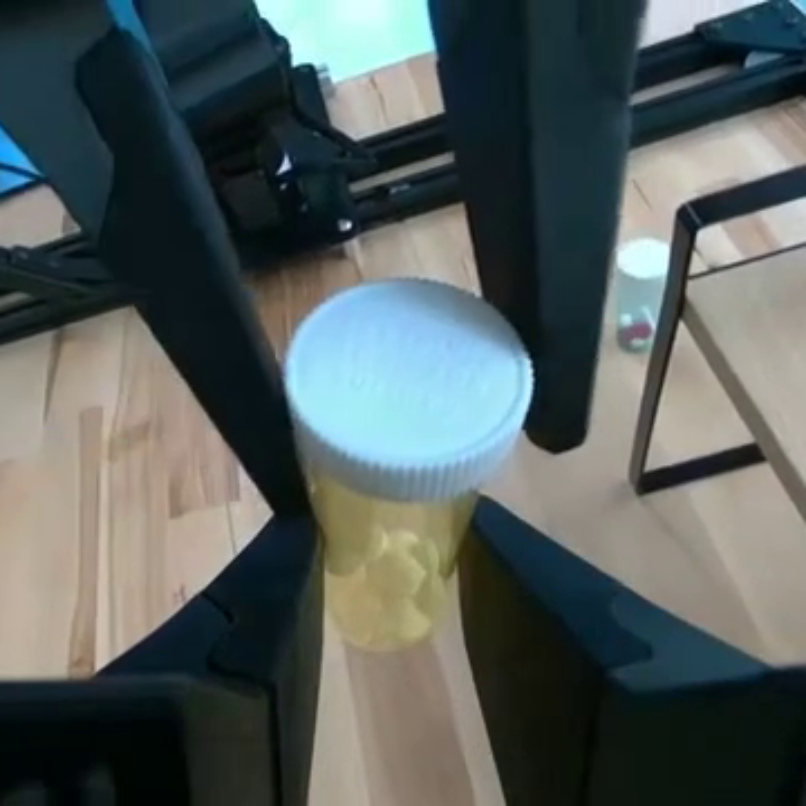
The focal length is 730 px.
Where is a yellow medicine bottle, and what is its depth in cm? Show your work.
Position in the image: (408, 361)
Opposite edges: (310, 479), (515, 440)
Apparent span = sqrt((515 - 310)^2 + (479 - 440)^2) = 209 px
Actual span: about 2.3 cm
Depth = focal length * actual span / apparent span = 730 * 2.3 / 209 = 8.0 cm
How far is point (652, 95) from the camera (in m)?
0.490
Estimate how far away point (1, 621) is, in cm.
40.3
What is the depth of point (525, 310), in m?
0.086
